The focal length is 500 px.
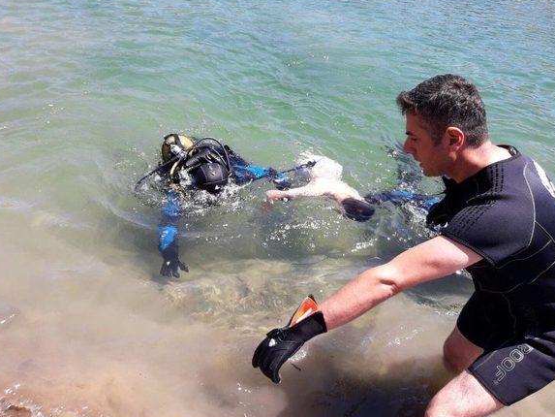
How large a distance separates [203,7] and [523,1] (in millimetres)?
10987

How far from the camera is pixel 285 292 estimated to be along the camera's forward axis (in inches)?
146

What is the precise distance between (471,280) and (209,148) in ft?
8.12

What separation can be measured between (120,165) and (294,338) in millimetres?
4051

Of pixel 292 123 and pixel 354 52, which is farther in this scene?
pixel 354 52

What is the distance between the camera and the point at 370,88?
312 inches

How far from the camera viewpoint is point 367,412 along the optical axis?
268 cm

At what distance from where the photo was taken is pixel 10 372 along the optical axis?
2.68 meters

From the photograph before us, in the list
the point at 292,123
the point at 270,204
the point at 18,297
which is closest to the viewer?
the point at 18,297

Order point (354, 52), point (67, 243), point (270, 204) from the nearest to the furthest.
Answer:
point (67, 243) → point (270, 204) → point (354, 52)

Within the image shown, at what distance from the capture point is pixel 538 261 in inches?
82.1

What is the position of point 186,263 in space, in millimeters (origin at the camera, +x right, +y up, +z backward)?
(-746, -449, -4079)

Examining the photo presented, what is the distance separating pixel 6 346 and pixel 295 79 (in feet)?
20.6

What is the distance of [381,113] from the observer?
721 cm

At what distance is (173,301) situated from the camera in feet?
11.5

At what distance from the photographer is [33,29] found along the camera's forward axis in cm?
949

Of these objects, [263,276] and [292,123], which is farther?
[292,123]

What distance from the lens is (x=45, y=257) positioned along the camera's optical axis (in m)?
3.84

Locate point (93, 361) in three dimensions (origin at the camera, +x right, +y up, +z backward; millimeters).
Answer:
(-1057, -877, -2860)

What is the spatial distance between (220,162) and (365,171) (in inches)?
84.2

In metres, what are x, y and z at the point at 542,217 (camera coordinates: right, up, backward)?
(1.09, -0.04, -2.03)

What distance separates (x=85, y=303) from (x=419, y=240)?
2.88 meters
